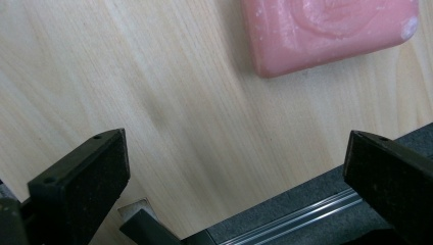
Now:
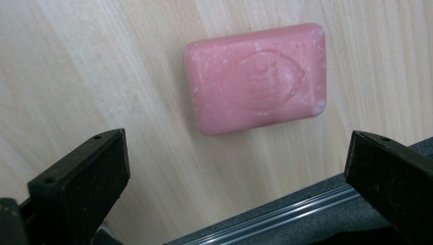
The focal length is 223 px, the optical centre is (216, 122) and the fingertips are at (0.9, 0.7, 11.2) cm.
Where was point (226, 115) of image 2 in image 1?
[296, 43]
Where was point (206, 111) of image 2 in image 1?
[273, 39]
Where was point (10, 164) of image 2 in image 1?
[39, 134]
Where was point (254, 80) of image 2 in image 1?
out of view
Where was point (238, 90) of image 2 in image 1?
[311, 8]
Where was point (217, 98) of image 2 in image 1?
[285, 21]
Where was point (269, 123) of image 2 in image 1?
[347, 52]
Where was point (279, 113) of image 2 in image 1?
[360, 38]
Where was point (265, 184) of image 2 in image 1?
[329, 147]
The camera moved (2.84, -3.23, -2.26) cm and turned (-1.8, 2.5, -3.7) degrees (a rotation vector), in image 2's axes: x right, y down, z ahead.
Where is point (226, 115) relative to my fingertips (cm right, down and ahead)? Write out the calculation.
In image 1: (296, 43)
Lens distortion: small
With the camera's turn undone = (296, 43) rotated by (1.8, -2.5, 3.7) degrees = (291, 41)
Shift in y = 41 - 115 = -74 px
Pixels from centre = 41 - 122 = -81 px
Depth = (focal length * move down - pixels from centre * move ahead) / shift = (223 * (-3.23) - (-81) * (-2.26)) / (-74) = (-720.29 - 183.06) / (-74) = -903.35 / (-74) = 12.2 cm
Right of the camera = (x - centre x) * depth / focal length = (226 - 216) * 12.2 / 223 = 0.5 cm
Down from the camera = (y - centre y) * depth / focal length = (115 - 122) * 12.2 / 223 = -0.4 cm
Offset = (right, down, depth) - fingertips = (0.5, -0.4, 12.2) - (0.9, 0.7, 11.2) = (-0.4, -1.1, 1.0) cm
Is that point where the fingertips would close? maybe
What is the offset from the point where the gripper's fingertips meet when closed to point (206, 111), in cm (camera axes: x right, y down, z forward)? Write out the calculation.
In image 1: (273, 39)
Lens distortion: small
With the camera's turn undone = (273, 39) rotated by (1.8, -2.5, 3.7) degrees = (269, 35)
Shift in y = 35 - 111 = -76 px
Pixels from centre = 35 - 122 = -87 px
Depth = (focal length * move down - pixels from centre * move ahead) / shift = (223 * (-3.23) - (-87) * (-2.26)) / (-76) = (-720.29 - 196.62) / (-76) = -916.91 / (-76) = 12.1 cm
Right of the camera = (x - centre x) * depth / focal length = (206 - 216) * 12.1 / 223 = -0.5 cm
Down from the camera = (y - centre y) * depth / focal length = (111 - 122) * 12.1 / 223 = -0.6 cm
Offset = (right, down, depth) - fingertips = (-0.5, -0.6, 12.1) - (0.9, 0.7, 11.2) = (-1.4, -1.3, 0.9) cm
Is that point where the fingertips would close? maybe
